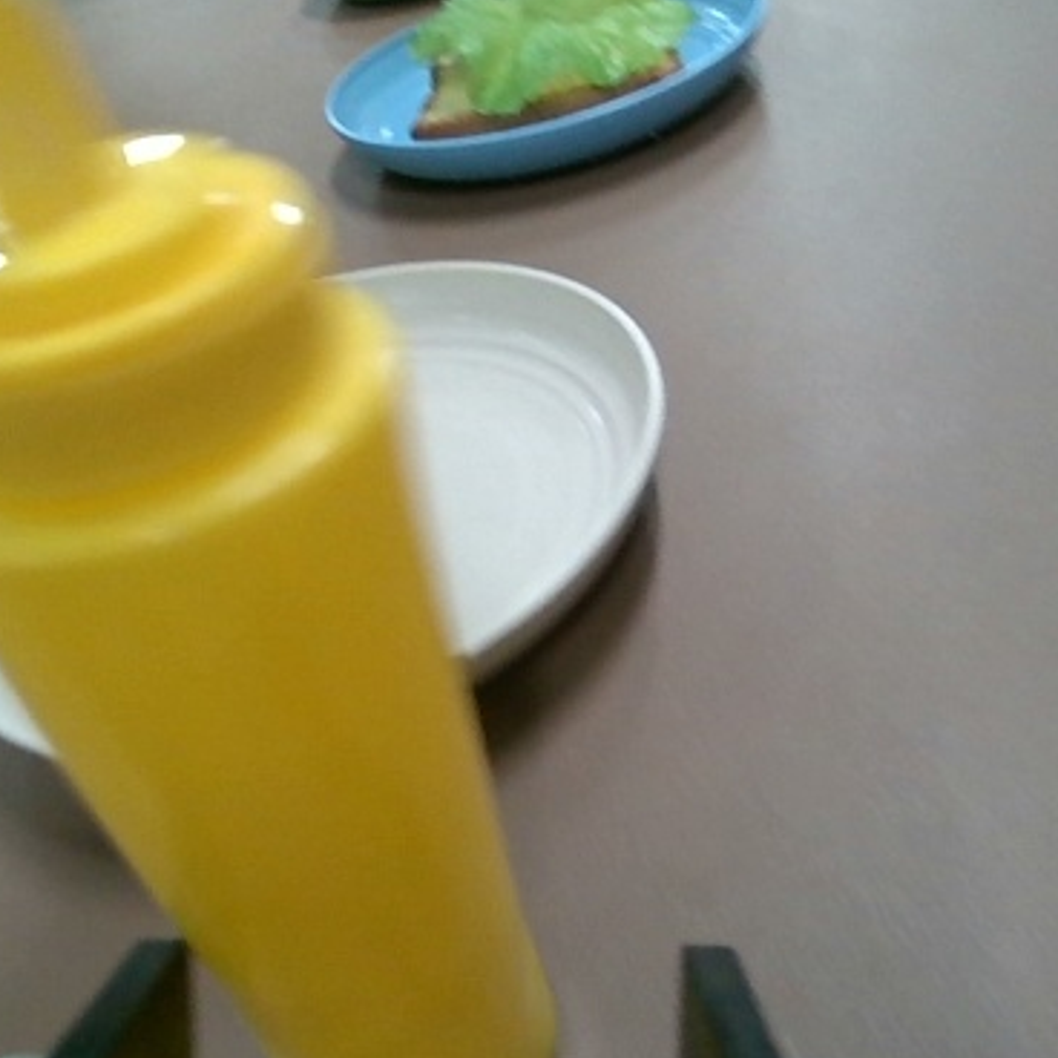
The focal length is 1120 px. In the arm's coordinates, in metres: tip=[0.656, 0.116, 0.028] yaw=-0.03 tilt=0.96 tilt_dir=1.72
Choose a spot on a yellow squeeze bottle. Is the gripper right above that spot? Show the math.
Yellow squeeze bottle: at (142, 467)
Where the gripper would land: (442, 990)
Error right in the image ≈ 0.007 m (as if seen from straight overhead; perspective puts the point's pixel left of the landing spot)
Error up in the image ≈ -0.010 m (as if seen from straight overhead; perspective puts the point's pixel above the landing spot)
Image right, in the arm's axes = (cos(yaw), sin(yaw)) = (cos(-0.03), sin(-0.03)) = (1.000, -0.030)
Image up, in the arm's axes = (-sin(yaw), cos(yaw)) = (0.030, 1.000)
Move = error right × image right + error up × image up = 0.007 × (1.000, -0.030) + (-0.010) × (0.030, 1.000) = (0.007, -0.010) m
Goal = tip + move = (0.656, 0.116) + (0.007, -0.010) = (0.663, 0.106) m
Distance to move = √(0.007² + (-0.010)²) = 0.012 m
Lined up (within 0.02 m)? 0.012 < 0.02, so yes
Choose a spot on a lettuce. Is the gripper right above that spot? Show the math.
Lettuce: at (582, 12)
Where the gripper would land: (442, 990)
Error right in the image ≈ 0.046 m
Error up in the image ≈ 0.428 m
Image right, in the arm's axes = (cos(yaw), sin(yaw)) = (cos(-0.03), sin(-0.03)) = (1.000, -0.030)
Image up, in the arm's axes = (-sin(yaw), cos(yaw)) = (0.030, 1.000)
Move = error right × image right + error up × image up = 0.046 × (1.000, -0.030) + 0.428 × (0.030, 1.000) = (0.059, 0.427) m
Goal = tip + move = (0.656, 0.116) + (0.059, 0.427) = (0.715, 0.543) m
Distance to move = √(0.059² + 0.427²) = 0.431 m
Lined up (within 0.02 m)? 0.431 ≥ 0.02, so no
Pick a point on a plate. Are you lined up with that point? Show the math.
Plate: at (530, 372)
Where the gripper would land: (442, 990)
Error right in the image ≈ 0.012 m
Error up in the image ≈ 0.200 m
Image right, in the arm's axes = (cos(yaw), sin(yaw)) = (cos(-0.03), sin(-0.03)) = (1.000, -0.030)
Image up, in the arm's axes = (-sin(yaw), cos(yaw)) = (0.030, 1.000)
Move = error right × image right + error up × image up = 0.012 × (1.000, -0.030) + 0.200 × (0.030, 1.000) = (0.018, 0.200) m
Goal = tip + move = (0.656, 0.116) + (0.018, 0.200) = (0.674, 0.316) m
Distance to move = √(0.018² + 0.200²) = 0.201 m
Lined up (within 0.02 m)? 0.201 ≥ 0.02, so no
